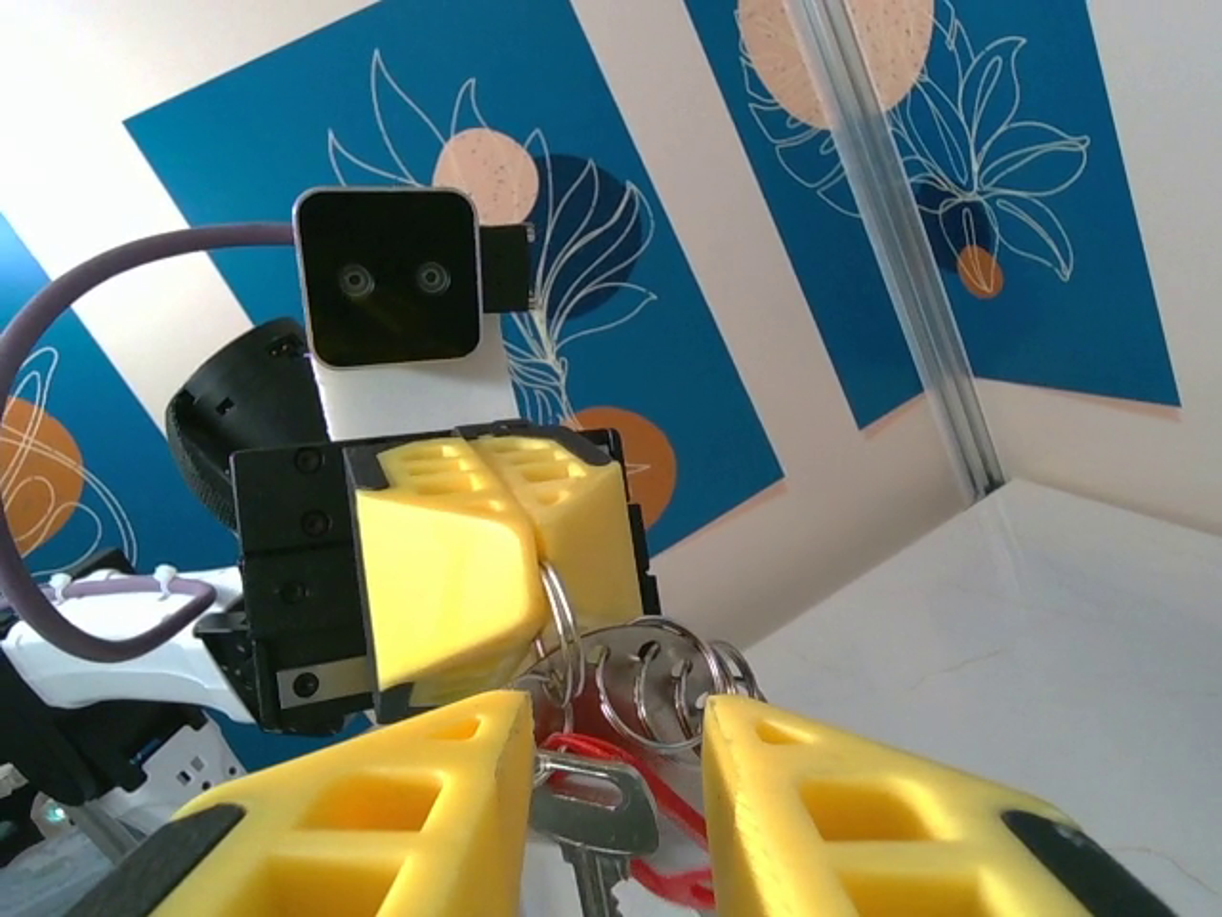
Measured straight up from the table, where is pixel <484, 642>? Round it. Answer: 45 cm
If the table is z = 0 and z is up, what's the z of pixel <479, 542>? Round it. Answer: 47 cm
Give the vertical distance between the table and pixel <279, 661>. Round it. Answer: 44 cm
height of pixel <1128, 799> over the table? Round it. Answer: 0 cm
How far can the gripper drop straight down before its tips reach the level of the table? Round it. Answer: 45 cm
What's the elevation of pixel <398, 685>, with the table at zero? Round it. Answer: 45 cm
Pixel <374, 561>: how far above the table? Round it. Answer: 47 cm
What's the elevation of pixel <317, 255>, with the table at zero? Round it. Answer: 52 cm
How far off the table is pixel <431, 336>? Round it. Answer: 49 cm
